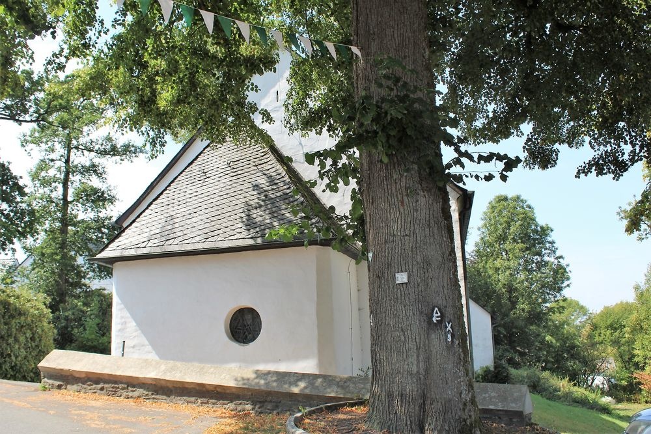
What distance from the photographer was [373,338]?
5145mm

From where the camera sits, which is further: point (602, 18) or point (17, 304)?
point (17, 304)

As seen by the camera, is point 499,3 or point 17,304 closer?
point 499,3

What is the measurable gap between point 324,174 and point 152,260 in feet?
23.1

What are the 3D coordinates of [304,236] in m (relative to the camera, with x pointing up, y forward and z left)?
(-0.38, 10.27, 0.40)

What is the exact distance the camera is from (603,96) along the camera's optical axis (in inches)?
388

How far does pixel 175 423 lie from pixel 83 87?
7.80 m

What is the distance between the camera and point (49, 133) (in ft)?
91.2

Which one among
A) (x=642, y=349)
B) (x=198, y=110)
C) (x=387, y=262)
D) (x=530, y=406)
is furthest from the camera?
(x=642, y=349)

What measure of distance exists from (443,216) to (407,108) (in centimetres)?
112

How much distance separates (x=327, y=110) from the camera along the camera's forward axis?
10.7m

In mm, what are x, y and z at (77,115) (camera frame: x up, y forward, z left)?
(4899, 25547, 11981)

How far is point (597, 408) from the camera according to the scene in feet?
82.3

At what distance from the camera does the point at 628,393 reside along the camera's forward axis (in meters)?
37.9

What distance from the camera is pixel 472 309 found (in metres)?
25.4

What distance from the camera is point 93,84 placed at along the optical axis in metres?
11.4

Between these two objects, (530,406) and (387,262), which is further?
(530,406)

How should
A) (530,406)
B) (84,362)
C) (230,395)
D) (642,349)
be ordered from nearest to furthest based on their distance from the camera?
(530,406)
(230,395)
(84,362)
(642,349)

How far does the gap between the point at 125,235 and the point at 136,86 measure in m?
3.76

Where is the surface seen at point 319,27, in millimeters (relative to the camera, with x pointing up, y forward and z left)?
(3915, 10906, 127)

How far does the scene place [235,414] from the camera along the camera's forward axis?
24.2ft

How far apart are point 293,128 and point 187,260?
4.19 meters

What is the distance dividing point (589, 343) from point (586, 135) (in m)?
42.1
